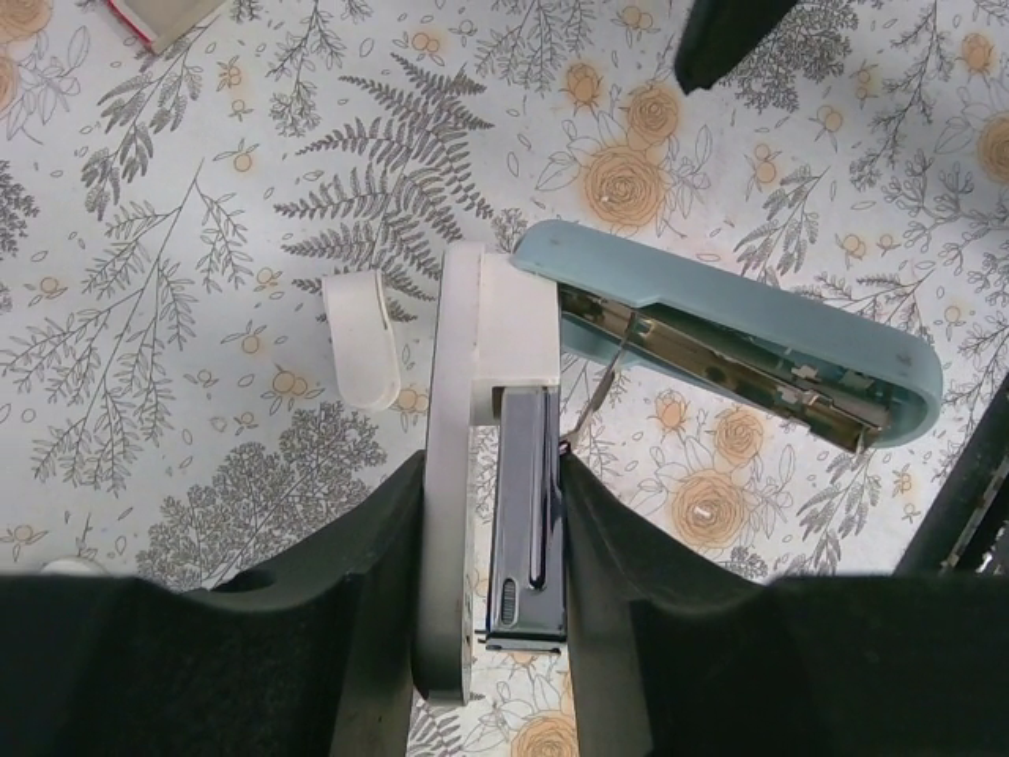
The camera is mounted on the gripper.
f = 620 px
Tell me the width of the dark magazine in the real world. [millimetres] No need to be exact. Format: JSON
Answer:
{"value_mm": 12}
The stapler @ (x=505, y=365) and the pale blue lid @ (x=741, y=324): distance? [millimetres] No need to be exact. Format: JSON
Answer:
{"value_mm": 54}
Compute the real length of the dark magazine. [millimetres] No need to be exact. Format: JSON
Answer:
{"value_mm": 52}
